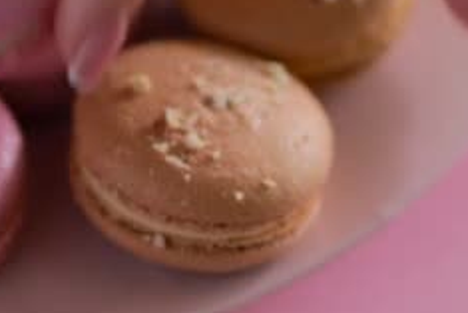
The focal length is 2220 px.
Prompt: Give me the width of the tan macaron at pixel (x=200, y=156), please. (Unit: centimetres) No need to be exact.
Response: approx. 4 cm

